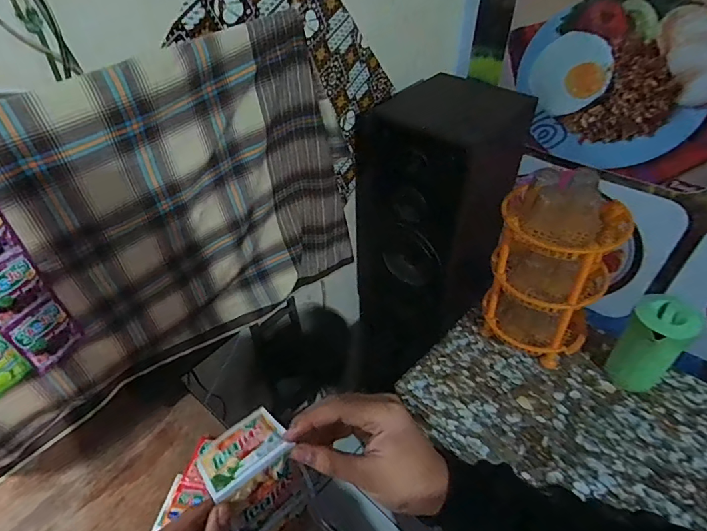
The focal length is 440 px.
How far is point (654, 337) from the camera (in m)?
0.832
